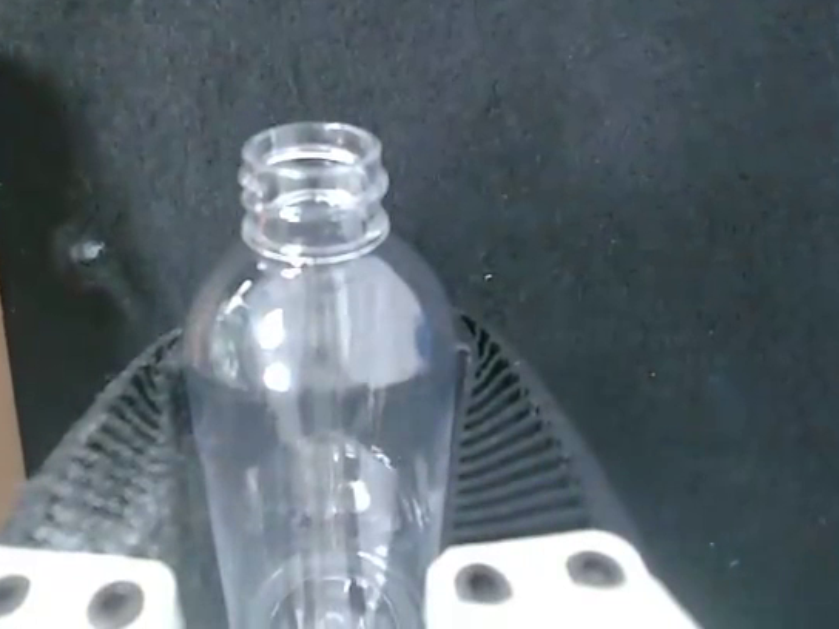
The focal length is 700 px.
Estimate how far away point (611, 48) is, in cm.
18.4
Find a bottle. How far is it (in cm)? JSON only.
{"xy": [323, 352], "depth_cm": 10.9}
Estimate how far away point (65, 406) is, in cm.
17.9
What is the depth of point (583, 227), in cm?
17.8
